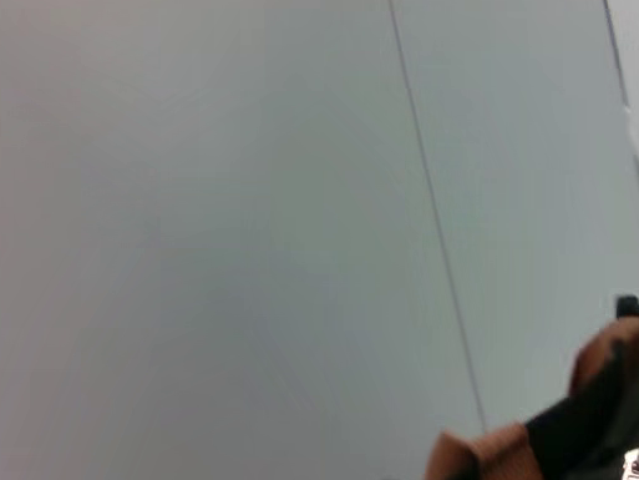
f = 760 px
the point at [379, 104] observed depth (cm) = 64
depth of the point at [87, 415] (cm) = 45
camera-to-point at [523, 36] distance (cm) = 80
